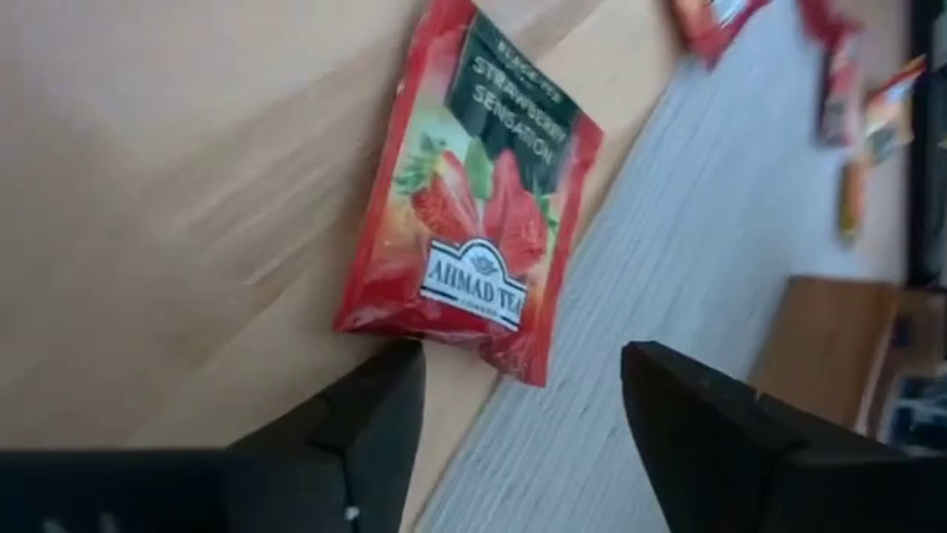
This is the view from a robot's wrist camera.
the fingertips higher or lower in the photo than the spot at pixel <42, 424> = higher
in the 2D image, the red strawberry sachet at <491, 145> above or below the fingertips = above
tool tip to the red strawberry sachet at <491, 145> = 5 centimetres
